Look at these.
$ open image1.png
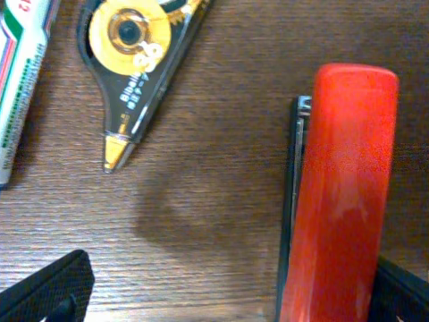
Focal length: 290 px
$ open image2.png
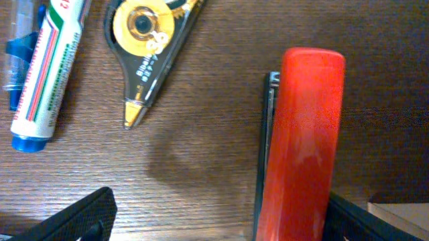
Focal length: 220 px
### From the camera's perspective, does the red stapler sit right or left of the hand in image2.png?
right

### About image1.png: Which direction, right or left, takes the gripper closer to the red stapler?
right

